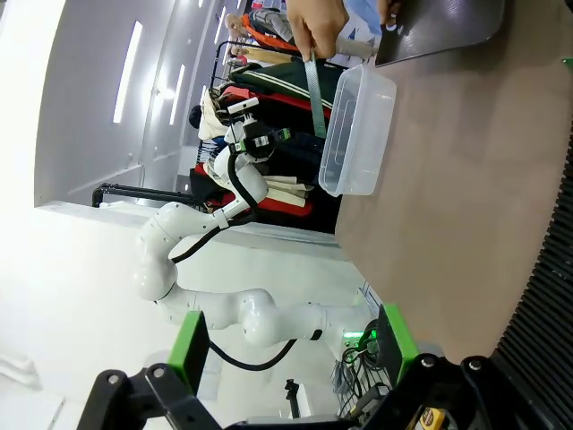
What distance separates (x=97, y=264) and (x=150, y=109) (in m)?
2.780

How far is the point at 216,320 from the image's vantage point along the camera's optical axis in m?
0.861

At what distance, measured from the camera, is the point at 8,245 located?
69.63 inches

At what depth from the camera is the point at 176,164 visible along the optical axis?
6.025 m

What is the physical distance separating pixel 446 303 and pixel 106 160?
333.3cm

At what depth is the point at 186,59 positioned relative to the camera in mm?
5007

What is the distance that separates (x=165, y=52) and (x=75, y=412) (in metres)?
4.483

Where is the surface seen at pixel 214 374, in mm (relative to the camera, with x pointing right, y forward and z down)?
(-555, 2237, 1158)

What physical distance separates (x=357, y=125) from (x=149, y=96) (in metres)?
3.913

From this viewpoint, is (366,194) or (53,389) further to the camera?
(53,389)

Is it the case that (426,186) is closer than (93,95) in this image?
Yes

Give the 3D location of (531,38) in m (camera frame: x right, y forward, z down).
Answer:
(0.328, 0.290, -0.247)

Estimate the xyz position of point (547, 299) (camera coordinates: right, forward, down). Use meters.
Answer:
(0.268, 0.248, 0.080)

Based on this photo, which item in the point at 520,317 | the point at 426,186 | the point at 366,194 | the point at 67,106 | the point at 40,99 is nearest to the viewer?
the point at 520,317

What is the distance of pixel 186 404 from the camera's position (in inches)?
3.91

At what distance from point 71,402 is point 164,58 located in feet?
14.300

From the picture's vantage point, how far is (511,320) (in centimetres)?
29.3

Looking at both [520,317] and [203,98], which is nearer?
[520,317]

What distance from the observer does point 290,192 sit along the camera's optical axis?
2063 millimetres

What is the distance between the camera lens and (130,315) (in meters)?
2.019

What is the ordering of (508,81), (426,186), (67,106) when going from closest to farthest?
(508,81) → (426,186) → (67,106)

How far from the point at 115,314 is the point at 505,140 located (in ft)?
7.785

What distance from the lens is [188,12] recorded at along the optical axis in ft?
14.108
